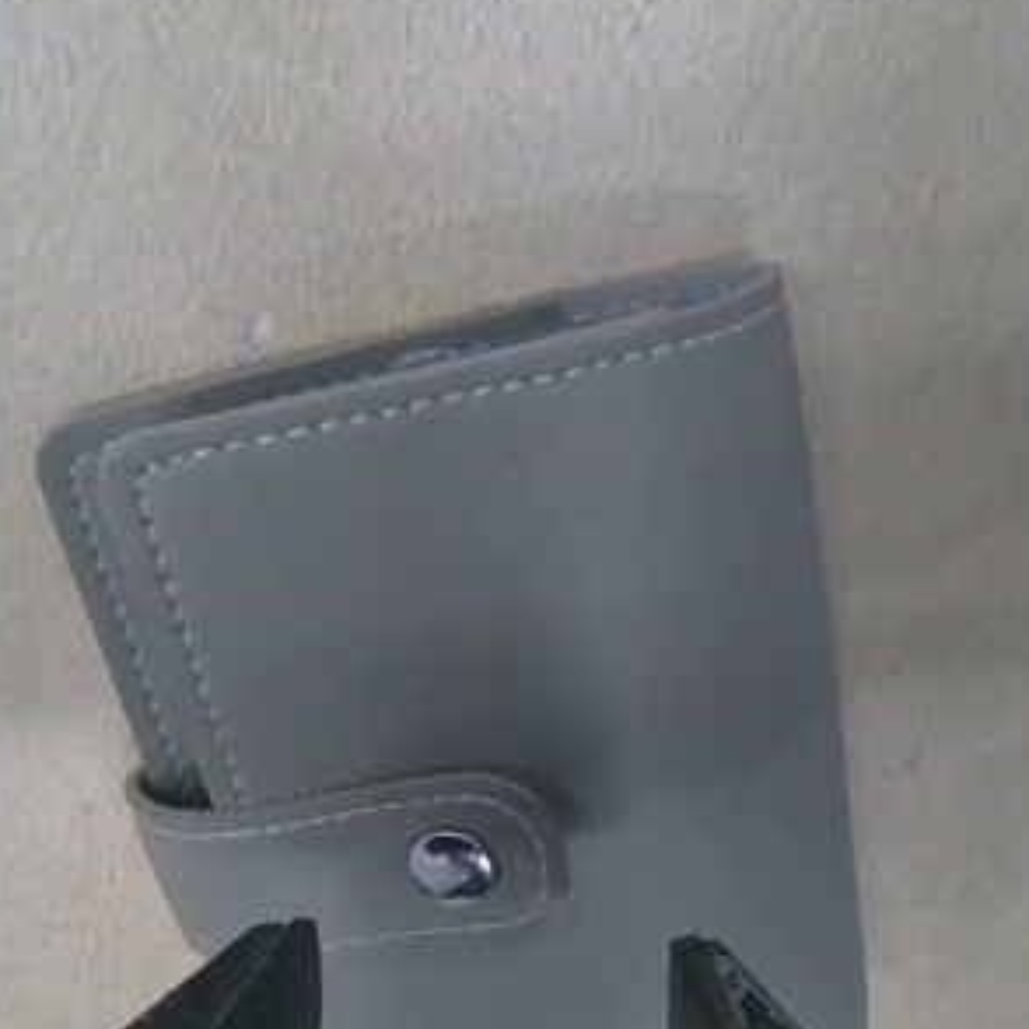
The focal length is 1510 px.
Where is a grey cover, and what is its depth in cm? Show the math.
Pixel: (449, 554)
Edges: (144, 833), (835, 670)
Size in the image = √((835 - 144)² + (833 - 670)²) = 710 px
Actual size ≈ 8.3 cm
Distance from the camera = focal length · actual size / size in the image = 1510 · 8.3 / 710 = 17.7 cm
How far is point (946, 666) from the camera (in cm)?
19.3
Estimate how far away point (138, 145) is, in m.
0.149
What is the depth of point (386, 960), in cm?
18.2
